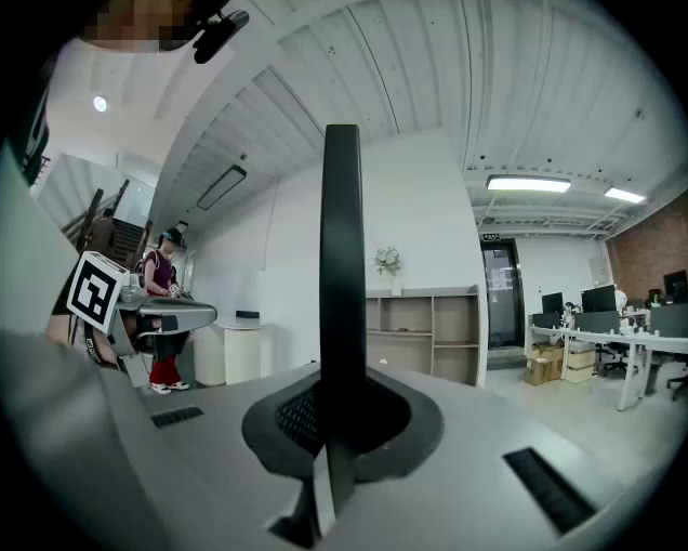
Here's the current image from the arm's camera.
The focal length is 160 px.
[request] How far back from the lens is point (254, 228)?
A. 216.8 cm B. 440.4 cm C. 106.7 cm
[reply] A
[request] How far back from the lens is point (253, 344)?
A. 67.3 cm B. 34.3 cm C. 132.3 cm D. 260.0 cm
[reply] C
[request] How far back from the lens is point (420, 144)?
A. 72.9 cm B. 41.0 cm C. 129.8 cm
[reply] C
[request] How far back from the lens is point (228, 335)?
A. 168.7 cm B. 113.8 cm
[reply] B
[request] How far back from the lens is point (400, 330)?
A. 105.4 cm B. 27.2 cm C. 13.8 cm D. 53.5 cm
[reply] A
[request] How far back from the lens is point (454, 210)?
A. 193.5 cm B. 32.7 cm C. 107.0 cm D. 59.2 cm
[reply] C
